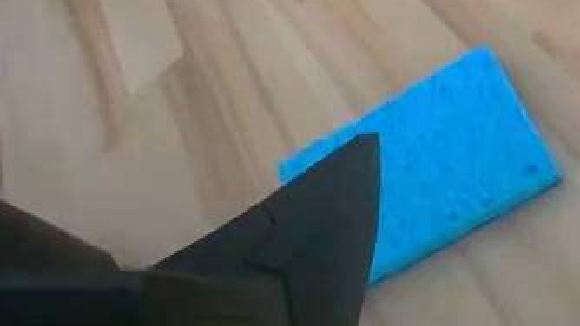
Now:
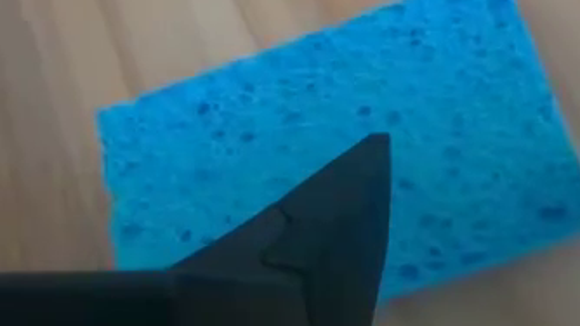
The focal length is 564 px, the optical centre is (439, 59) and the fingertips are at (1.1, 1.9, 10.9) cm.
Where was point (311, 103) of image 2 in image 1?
[392, 137]
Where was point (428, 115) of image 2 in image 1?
[454, 131]
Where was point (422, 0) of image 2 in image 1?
[446, 70]
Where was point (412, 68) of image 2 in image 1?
[444, 107]
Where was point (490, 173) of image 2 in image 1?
[493, 156]
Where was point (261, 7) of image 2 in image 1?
[358, 94]
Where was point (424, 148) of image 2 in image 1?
[455, 148]
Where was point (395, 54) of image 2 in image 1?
[433, 102]
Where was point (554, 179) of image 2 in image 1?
[529, 152]
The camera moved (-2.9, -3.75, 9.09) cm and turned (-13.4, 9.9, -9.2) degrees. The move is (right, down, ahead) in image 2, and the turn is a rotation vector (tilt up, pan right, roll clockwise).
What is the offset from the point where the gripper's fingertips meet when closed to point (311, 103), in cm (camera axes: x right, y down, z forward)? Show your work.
In image 1: (392, 137)
Lens distortion: small
Corrected for the turn = (392, 137) rotated by (13.4, -9.9, 9.2) degrees = (290, -12)
Disparity in y = -12 − 103 = -115 px
Pixels from centre = -12 − 59 = -71 px
Depth = (focal length × move down − pixels from centre × move ahead) / disparity = (564 × (-3.75) − (-71) × 9.09) / (-115) = (-2115 − (-645.39)) / (-115) = -1469.61 / (-115) = 12.8 cm
Right of the camera = (x − centre x) × depth / focal length = (311 − 439) × 12.8 / 564 = -2.9 cm
Down from the camera = (y − centre y) × depth / focal length = (103 − 59) × 12.8 / 564 = 1.0 cm
Offset = (right, down, depth) − fingertips = (-2.9, 1.0, 12.8) − (1.1, 1.9, 10.9) = (-4.0, -0.9, 1.9) cm
Would closing now pinch that exact spot? no
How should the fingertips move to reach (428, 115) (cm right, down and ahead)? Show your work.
In image 1: (454, 131)
Lens distortion: small
Corrected for the turn = (454, 131) rotated by (13.4, -9.9, 9.2) degrees = (355, -8)
Disparity in y = -8 − 115 = -123 px
Pixels from centre = -8 − 59 = -67 px
Depth = (focal length × move down − pixels from centre × move ahead) / disparity = (564 × (-3.75) − (-67) × 9.09) / (-123) = (-2115 − (-609.03)) / (-123) = -1505.97 / (-123) = 12.2 cm
Right of the camera = (x − centre x) × depth / focal length = (428 − 439) × 12.2 / 564 = -0.2 cm
Down from the camera = (y − centre y) × depth / focal length = (115 − 59) × 12.2 / 564 = 1.2 cm
Offset = (right, down, depth) − fingertips = (-0.2, 1.2, 12.2) − (1.1, 1.9, 10.9) = (-1.3, -0.7, 1.3) cm
Would closing now pinch that exact spot? no
